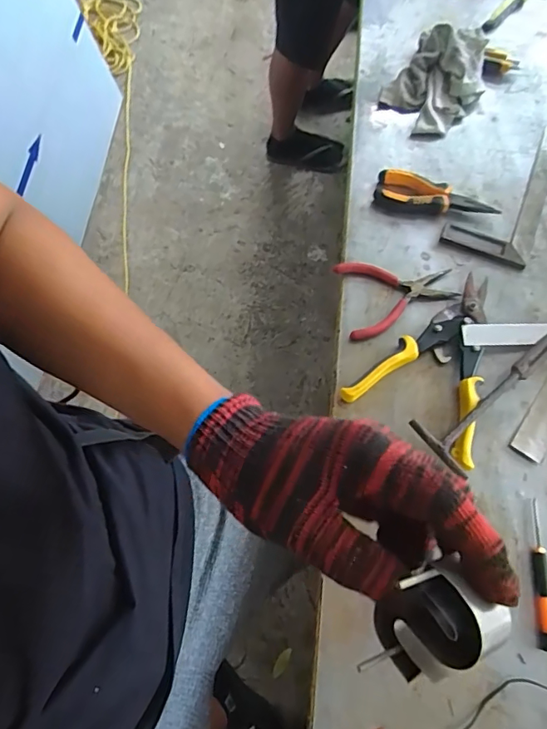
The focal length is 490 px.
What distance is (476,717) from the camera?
0.432 metres

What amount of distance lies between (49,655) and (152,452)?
19.0cm

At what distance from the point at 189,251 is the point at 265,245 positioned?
237mm

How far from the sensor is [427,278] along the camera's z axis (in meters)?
0.615

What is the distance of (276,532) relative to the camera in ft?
0.775

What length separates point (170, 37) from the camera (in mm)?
1873

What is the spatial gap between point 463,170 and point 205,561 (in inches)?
23.97

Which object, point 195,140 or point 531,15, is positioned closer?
point 531,15

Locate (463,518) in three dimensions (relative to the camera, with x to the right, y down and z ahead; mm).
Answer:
(81, 66, 204)

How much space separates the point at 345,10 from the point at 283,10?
26.2 centimetres

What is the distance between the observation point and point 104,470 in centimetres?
42.7

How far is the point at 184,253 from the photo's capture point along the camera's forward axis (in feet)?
5.032

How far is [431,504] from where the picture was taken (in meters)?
0.207

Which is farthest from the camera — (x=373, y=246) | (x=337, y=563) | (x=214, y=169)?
(x=214, y=169)

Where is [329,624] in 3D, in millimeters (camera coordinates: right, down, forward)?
(56, 259, 468)

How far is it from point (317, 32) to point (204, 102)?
0.670 meters

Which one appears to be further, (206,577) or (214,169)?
(214,169)

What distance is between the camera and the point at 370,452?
0.731 feet

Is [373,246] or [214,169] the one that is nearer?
[373,246]

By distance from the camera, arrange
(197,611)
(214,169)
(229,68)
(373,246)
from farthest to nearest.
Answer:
1. (229,68)
2. (214,169)
3. (373,246)
4. (197,611)

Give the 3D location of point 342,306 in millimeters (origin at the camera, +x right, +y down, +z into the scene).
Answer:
(85, -69, 605)

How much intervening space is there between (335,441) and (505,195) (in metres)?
0.582

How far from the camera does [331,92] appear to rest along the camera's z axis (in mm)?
1779
